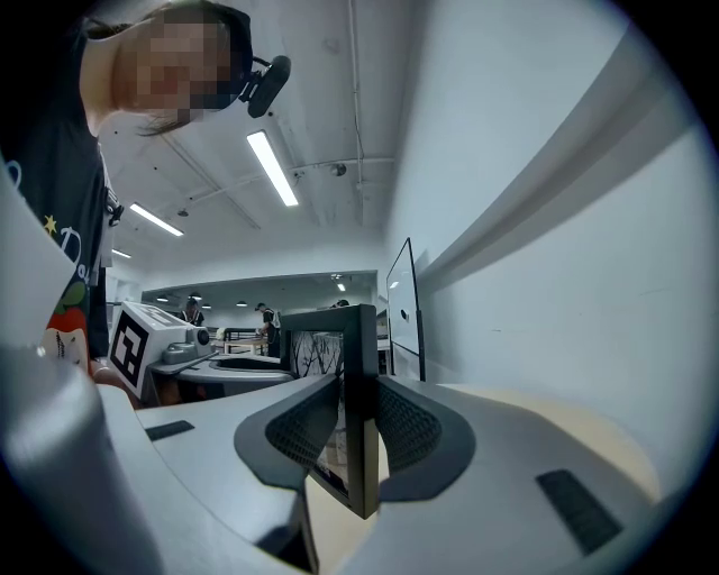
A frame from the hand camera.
The camera is separated from the point at (480, 302) by 78 cm.
The camera depth at the point at (263, 166) is 138 cm.
Looking through the camera, the point at (400, 272) is about 146 cm away.
Relative to the camera, the point at (281, 403) sits at a depth of 6 cm.
The point at (480, 302) lies at a distance from the point at (273, 301) of about 416 cm.
The point at (307, 202) is at a depth of 246 cm.
